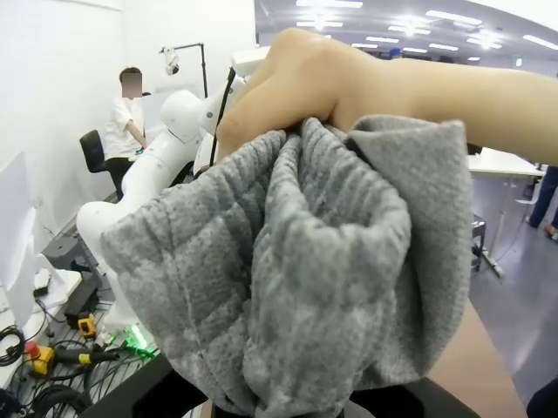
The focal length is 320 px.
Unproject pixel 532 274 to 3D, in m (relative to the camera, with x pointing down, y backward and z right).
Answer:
(0.444, -1.885, 1.996)

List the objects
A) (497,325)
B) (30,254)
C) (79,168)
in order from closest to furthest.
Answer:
(30,254), (497,325), (79,168)

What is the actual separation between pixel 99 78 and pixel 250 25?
6.351 feet

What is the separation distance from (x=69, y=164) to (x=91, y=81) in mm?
1045

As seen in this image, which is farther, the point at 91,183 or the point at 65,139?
the point at 91,183

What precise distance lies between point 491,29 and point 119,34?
5984 millimetres

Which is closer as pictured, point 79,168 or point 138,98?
point 138,98

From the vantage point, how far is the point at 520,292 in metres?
1.75

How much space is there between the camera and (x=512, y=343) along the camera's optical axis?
138.6cm

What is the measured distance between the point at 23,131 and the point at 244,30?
2718 millimetres

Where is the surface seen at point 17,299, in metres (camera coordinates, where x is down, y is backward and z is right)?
(0.195, -0.551, -0.633)

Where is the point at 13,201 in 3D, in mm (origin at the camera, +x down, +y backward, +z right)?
(-50, -687, -781)

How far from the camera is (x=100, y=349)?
2.110ft

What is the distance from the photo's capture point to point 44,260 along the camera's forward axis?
81.3 cm

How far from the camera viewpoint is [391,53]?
326.7 cm

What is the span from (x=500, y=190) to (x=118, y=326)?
4119 millimetres

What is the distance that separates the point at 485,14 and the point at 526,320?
4402 millimetres

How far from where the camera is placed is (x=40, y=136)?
2.25 metres

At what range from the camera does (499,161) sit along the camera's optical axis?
5.579ft

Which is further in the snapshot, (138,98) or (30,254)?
(138,98)

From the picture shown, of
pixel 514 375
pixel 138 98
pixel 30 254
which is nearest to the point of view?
pixel 30 254

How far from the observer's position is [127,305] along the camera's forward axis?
0.69 m

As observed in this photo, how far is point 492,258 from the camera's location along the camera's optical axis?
206.8cm
